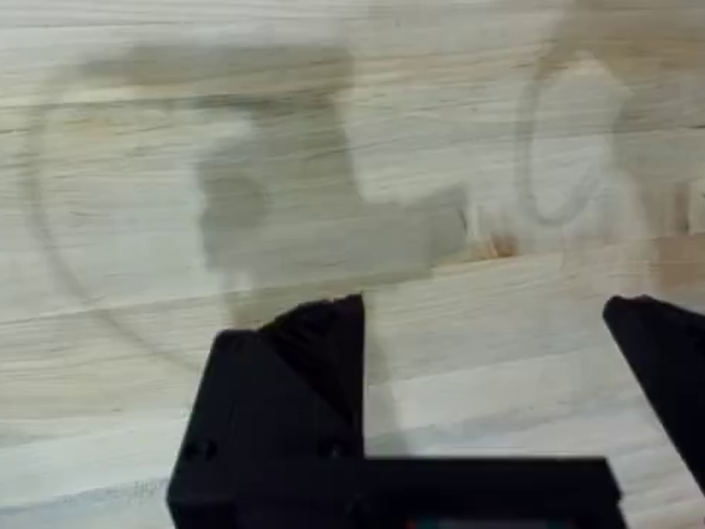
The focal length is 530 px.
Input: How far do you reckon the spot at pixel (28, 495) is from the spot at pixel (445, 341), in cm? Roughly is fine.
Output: 33 cm
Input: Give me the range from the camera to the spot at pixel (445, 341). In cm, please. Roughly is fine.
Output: 44 cm
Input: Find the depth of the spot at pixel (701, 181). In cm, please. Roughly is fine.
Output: 45 cm
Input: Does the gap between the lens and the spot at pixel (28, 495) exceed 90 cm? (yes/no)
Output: No
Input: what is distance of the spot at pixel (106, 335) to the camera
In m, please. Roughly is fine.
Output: 0.38 m
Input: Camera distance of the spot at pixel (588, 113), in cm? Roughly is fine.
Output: 42 cm
